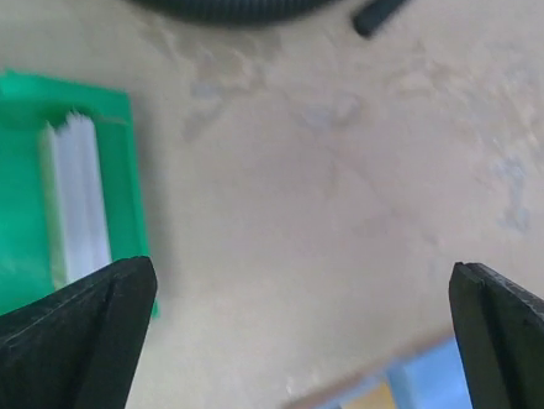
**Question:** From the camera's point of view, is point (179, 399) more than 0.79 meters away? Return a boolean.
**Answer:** false

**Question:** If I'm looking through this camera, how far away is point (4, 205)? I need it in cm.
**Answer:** 29.9 centimeters

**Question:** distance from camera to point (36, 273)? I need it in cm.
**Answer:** 30.2 centimeters

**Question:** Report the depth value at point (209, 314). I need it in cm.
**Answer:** 32.8 centimeters

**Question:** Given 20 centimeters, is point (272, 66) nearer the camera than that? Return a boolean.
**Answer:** false

